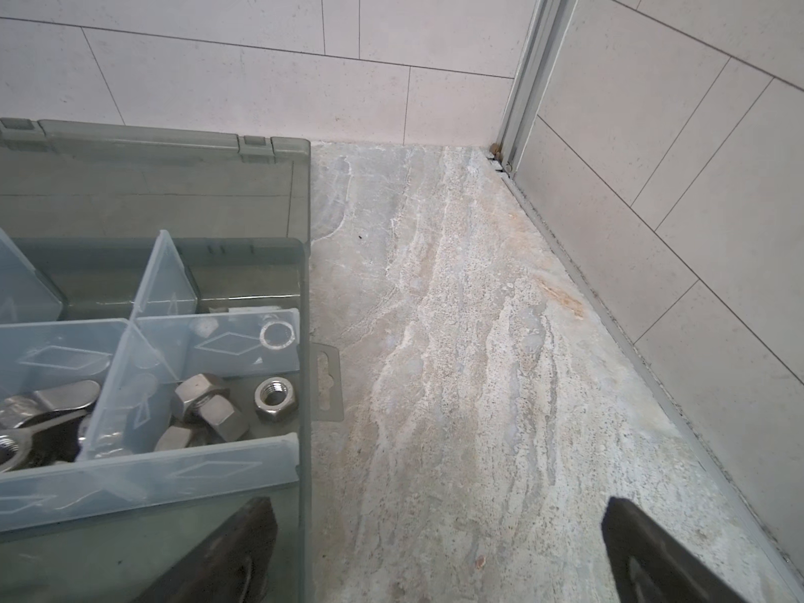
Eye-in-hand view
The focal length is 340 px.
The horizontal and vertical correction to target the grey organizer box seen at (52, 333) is 7 in left and 1 in up.
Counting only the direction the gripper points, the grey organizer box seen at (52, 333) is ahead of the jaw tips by 3 in.
